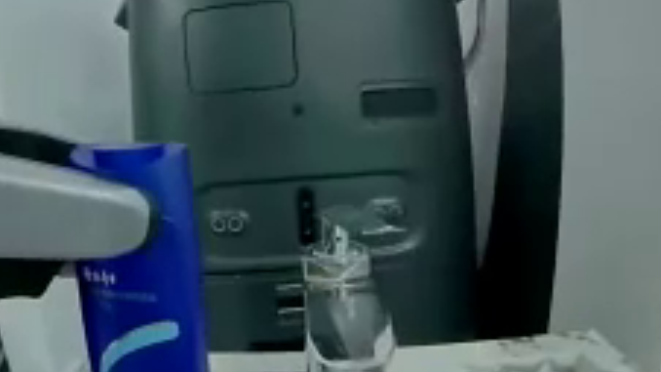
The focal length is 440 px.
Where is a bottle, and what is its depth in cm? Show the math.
Pixel: (144, 300)
Edges: (81, 295), (201, 283)
Span in pixels = √((201 - 81)² + (295 - 283)²) = 121 px
Actual span ≈ 4.6 cm
Distance from the camera = focal length · actual span / span in pixels = 440 · 4.6 / 121 = 16.7 cm
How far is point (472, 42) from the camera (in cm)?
93.1
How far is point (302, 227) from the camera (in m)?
0.643
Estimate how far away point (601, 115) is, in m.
0.427
